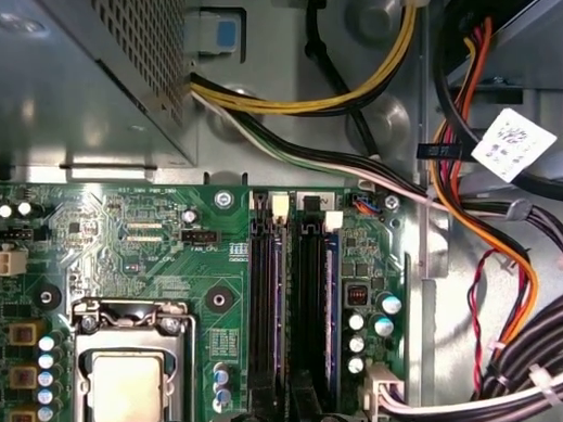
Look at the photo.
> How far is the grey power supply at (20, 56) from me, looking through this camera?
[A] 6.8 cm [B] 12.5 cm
[A]
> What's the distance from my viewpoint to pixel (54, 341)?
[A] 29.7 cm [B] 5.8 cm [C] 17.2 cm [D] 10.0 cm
[C]
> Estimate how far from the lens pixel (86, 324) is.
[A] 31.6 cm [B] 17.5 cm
[B]
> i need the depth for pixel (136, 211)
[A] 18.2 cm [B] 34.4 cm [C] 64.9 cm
[A]
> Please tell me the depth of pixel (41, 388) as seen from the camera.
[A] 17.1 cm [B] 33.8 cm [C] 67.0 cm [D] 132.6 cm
[A]
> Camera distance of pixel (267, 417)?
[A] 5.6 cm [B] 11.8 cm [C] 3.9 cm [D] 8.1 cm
[B]
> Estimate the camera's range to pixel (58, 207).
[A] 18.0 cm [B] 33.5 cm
[A]
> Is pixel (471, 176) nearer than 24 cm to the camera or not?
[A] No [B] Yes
[B]
